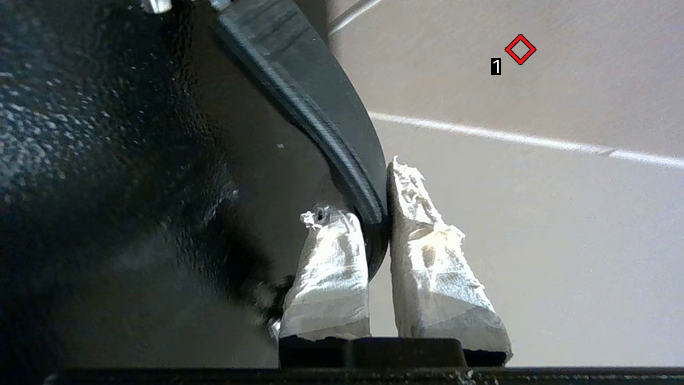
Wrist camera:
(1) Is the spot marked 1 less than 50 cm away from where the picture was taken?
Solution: yes
